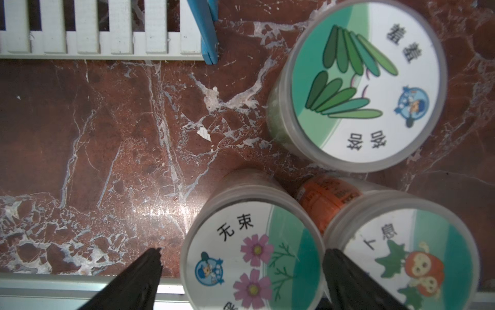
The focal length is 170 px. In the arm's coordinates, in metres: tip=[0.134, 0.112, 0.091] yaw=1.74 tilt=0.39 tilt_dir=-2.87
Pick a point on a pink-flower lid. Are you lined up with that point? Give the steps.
Pink-flower lid: at (251, 255)
Spot straight below the gripper: (243, 252)
Offset right in the image: about 0.005 m
Offset up in the image: about -0.001 m
Image right, in the arm's axes = (cos(yaw), sin(yaw)) = (cos(1.74), sin(1.74)) = (-0.168, 0.986)
Image up, in the arm's axes = (-sin(yaw), cos(yaw)) = (-0.986, -0.168)
Move = offset right * image right + offset up * image up = 0.005 * (-0.168, 0.986) + (-0.001) * (-0.986, -0.168) = (0.000, 0.005) m
Goal = tip + move = (0.134, 0.112) + (0.000, 0.005) = (0.134, 0.117) m
Distance to move = sqrt(0.000^2 + 0.005^2) = 0.005 m
Lined up (within 0.02 m)? 0.005 < 0.02, so yes
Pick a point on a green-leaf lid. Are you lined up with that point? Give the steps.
Green-leaf lid: at (366, 88)
Spot straight below the gripper: (243, 252)
Offset right in the image: about 0.064 m
Offset up in the image: about 0.083 m
Image right, in the arm's axes = (cos(yaw), sin(yaw)) = (cos(1.74), sin(1.74)) = (-0.168, 0.986)
Image up, in the arm's axes = (-sin(yaw), cos(yaw)) = (-0.986, -0.168)
Move = offset right * image right + offset up * image up = 0.064 * (-0.168, 0.986) + 0.083 * (-0.986, -0.168) = (-0.093, 0.049) m
Goal = tip + move = (0.134, 0.112) + (-0.093, 0.049) = (0.041, 0.161) m
Distance to move = sqrt((-0.093)^2 + 0.049^2) = 0.105 m
Lined up (within 0.02 m)? 0.105 >= 0.02, so no
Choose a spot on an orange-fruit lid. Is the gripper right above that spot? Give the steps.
Orange-fruit lid: at (401, 257)
Spot straight below the gripper: (243, 252)
Offset right in the image: about 0.089 m
Offset up in the image: about -0.001 m
Image right, in the arm's axes = (cos(yaw), sin(yaw)) = (cos(1.74), sin(1.74)) = (-0.168, 0.986)
Image up, in the arm's axes = (-sin(yaw), cos(yaw)) = (-0.986, -0.168)
Move = offset right * image right + offset up * image up = 0.089 * (-0.168, 0.986) + (-0.001) * (-0.986, -0.168) = (-0.014, 0.088) m
Goal = tip + move = (0.134, 0.112) + (-0.014, 0.088) = (0.120, 0.200) m
Distance to move = sqrt((-0.014)^2 + 0.088^2) = 0.089 m
Lined up (within 0.02 m)? 0.089 >= 0.02, so no
